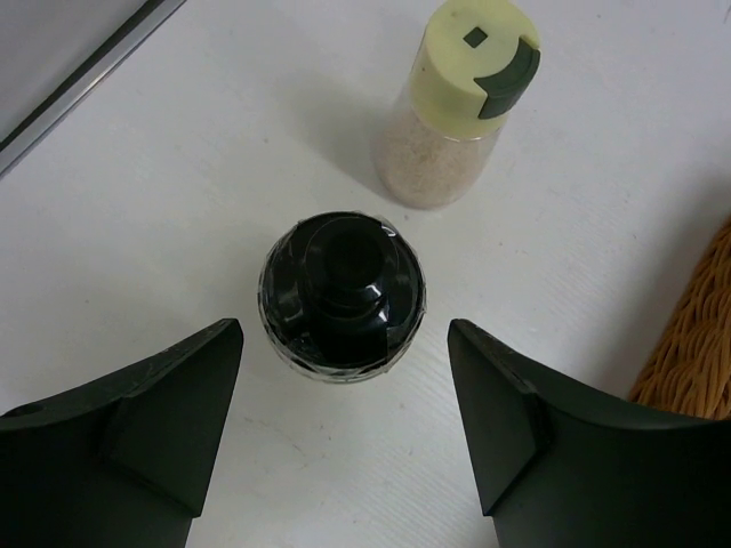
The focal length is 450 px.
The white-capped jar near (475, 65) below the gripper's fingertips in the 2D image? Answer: no
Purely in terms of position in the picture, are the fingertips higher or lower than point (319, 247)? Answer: lower
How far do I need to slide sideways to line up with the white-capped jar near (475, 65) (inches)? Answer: right: 2.0
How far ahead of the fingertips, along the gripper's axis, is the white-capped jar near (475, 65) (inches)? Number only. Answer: 3.6
